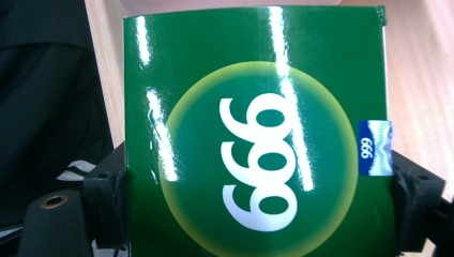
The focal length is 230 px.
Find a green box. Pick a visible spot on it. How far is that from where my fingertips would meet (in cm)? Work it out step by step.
Where the fingertips would meet: at (245, 141), depth ≈ 11.2 cm
Green box: at (256, 80), depth ≈ 6.6 cm
Forward = object depth − fingertip depth = 6.6 − 11.2 = -4.6 cm
Right of the fingertips ≈ 0.0 cm
Down from the fingertips ≈ -2.0 cm
Total distance = √(forward² + right² + down²) = √((-4.6)² + 0.0² + (-2.0)²) = 5.0 cm
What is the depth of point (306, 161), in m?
0.065
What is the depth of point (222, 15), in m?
0.066
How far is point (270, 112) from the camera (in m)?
0.066
